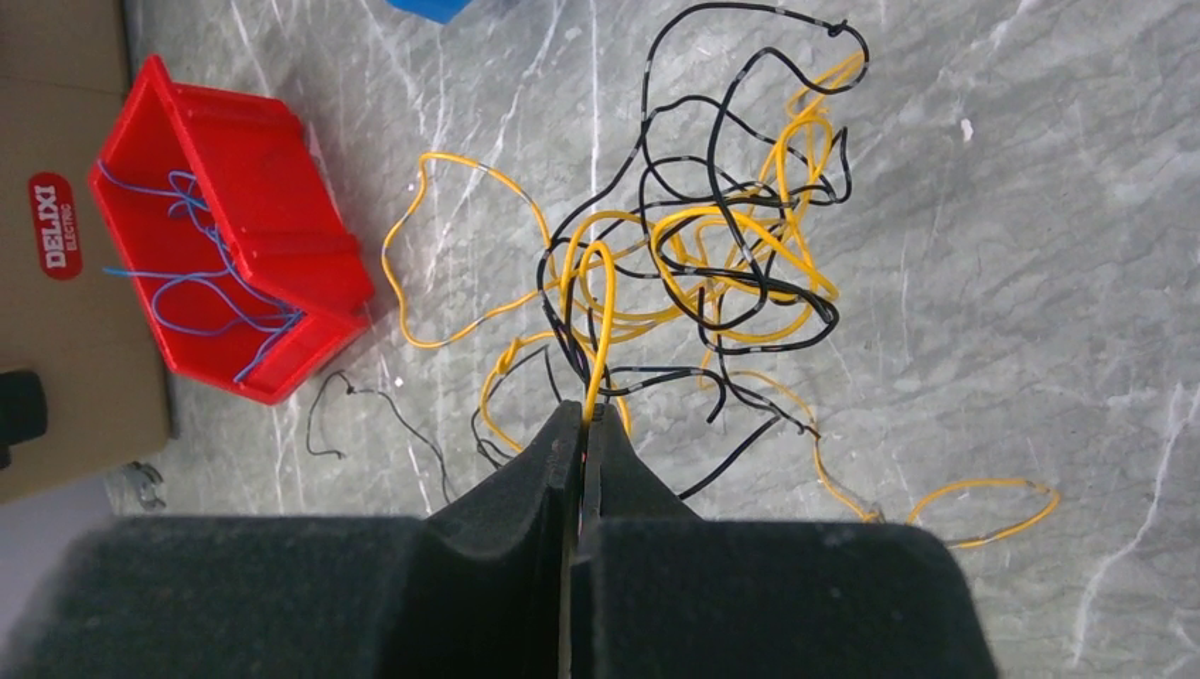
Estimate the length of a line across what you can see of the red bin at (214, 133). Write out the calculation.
Actual size ≈ 19.8 cm
Edge pixels: (149, 58), (299, 383)
Size in the image = sqrt((299 - 149)^2 + (383 - 58)^2) = 358 px
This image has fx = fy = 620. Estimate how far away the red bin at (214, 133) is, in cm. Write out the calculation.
Depth = focal length * actual size / size in the image = 620 * 19.8 / 358 = 34.3 cm
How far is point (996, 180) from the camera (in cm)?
21.4
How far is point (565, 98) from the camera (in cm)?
29.6
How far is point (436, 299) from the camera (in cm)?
36.2
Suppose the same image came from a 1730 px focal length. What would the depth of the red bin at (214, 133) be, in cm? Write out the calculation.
Depth = focal length * actual size / size in the image = 1730 * 19.8 / 358 = 95.7 cm
